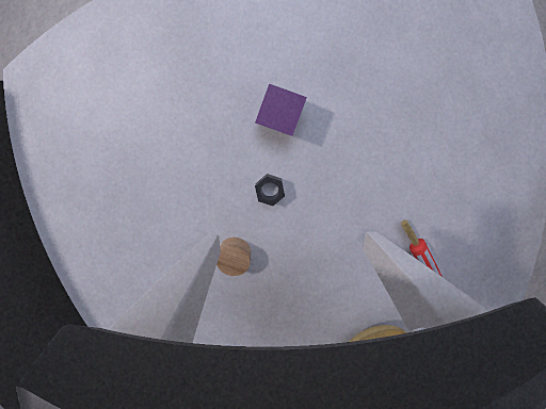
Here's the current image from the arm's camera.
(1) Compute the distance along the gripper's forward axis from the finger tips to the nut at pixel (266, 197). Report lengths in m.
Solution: around 0.122 meters
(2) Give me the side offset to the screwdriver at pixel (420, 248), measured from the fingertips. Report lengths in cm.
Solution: right by 15.5 centimeters
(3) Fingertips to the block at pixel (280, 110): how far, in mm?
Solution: around 119 millimeters
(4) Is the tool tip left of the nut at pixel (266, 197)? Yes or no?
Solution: no
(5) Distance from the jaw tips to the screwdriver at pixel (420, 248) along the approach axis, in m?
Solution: around 0.109 meters
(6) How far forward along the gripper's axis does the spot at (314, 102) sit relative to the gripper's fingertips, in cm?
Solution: around 13.0 centimeters
